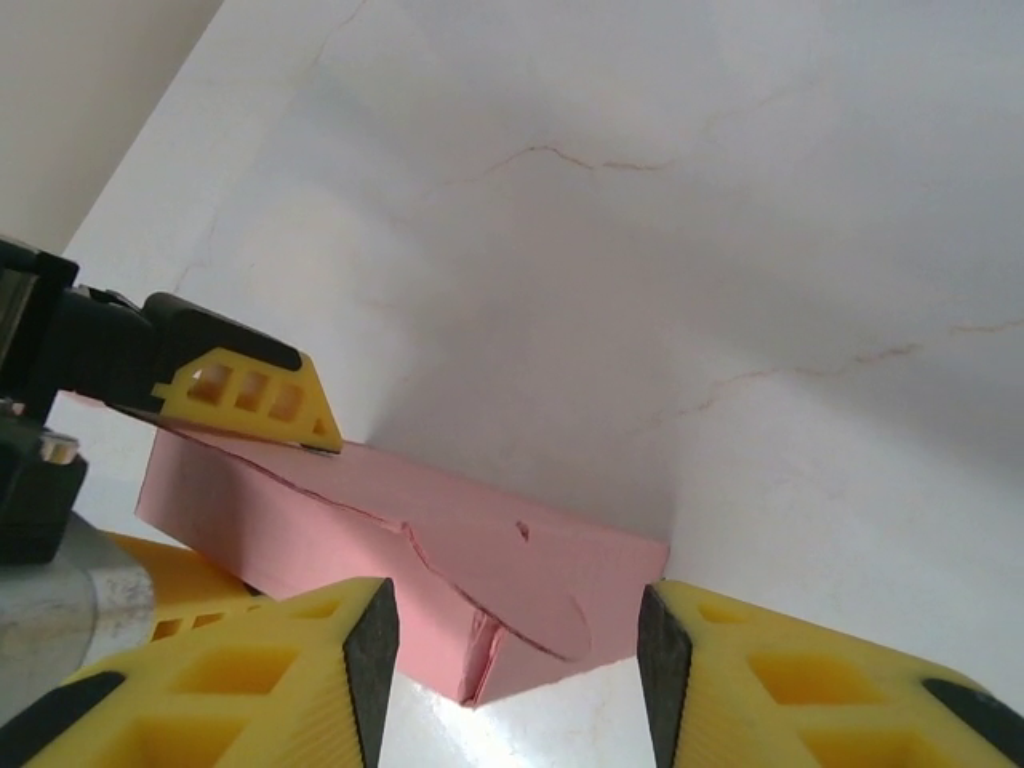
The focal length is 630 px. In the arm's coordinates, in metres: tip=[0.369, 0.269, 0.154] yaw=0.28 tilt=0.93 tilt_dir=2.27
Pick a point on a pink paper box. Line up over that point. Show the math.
Pink paper box: pixel (517, 591)
Going straight down, the gripper lands at: (714, 612)
Gap right in the image ≈ -0.019 m
Gap up in the image ≈ 0.004 m
Image right, in the arm's axes = (cos(yaw), sin(yaw)) = (cos(0.28), sin(0.28)) = (0.961, 0.276)
Image up, in the arm's axes = (-sin(yaw), cos(yaw)) = (-0.276, 0.961)
Move = gap right × image right + gap up × image up = -0.019 × (0.961, 0.276) + 0.004 × (-0.276, 0.961) = (-0.019, -0.001) m
New position = tip + move = (0.369, 0.269) + (-0.019, -0.001) = (0.350, 0.268) m
Distance to move = √((-0.019)² + (-0.001)²) = 0.019 m
Lined up to begin with (within 0.02 m)? 0.019 < 0.02, so yes
